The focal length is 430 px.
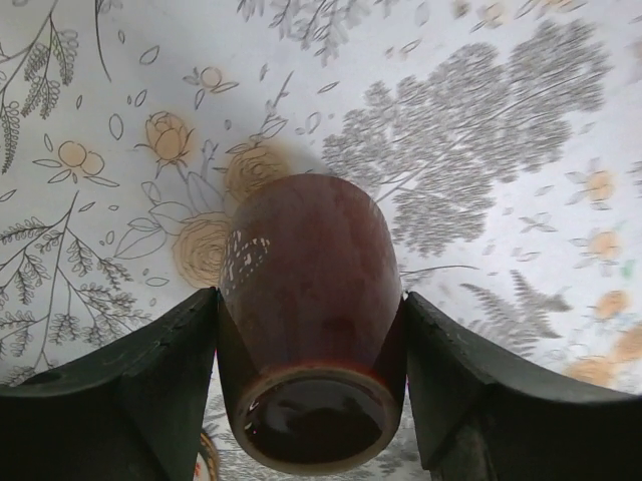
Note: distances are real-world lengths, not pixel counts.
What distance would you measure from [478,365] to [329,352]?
0.104ft

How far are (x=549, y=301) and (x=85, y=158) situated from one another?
240 mm

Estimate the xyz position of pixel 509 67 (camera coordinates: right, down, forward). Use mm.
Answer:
(80, -73, 183)

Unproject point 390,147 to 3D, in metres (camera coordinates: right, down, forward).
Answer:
(0.030, -0.041, 0.190)

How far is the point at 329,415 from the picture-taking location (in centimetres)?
10.5

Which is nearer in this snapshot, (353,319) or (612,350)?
(353,319)

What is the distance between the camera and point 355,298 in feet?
0.364

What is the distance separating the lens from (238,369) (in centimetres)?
10.3

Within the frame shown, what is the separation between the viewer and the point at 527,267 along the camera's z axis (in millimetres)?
227

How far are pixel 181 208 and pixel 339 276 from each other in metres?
0.101

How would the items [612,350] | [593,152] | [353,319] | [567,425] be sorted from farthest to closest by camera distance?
[612,350], [593,152], [353,319], [567,425]

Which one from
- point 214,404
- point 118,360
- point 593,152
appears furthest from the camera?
point 214,404

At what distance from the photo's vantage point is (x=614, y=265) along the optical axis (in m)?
0.235

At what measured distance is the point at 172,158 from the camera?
178 millimetres

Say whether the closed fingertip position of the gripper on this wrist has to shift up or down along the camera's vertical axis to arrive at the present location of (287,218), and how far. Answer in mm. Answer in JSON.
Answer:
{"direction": "up", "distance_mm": 27}

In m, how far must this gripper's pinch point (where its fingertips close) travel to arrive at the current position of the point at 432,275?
0.094

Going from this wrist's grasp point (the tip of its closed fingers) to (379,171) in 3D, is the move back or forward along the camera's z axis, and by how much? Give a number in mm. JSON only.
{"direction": "forward", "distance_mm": 45}

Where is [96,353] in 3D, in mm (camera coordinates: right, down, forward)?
(-47, 24, 89)

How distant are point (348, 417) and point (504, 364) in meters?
0.041

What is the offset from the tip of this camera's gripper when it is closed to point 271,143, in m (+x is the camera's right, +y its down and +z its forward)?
(-0.017, -0.061, 0.033)

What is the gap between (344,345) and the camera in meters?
0.099

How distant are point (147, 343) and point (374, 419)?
0.186ft

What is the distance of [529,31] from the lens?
0.179m

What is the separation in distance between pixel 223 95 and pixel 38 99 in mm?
69

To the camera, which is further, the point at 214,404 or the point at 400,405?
the point at 214,404

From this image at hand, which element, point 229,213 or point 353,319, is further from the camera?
point 229,213

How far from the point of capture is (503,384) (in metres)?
0.070
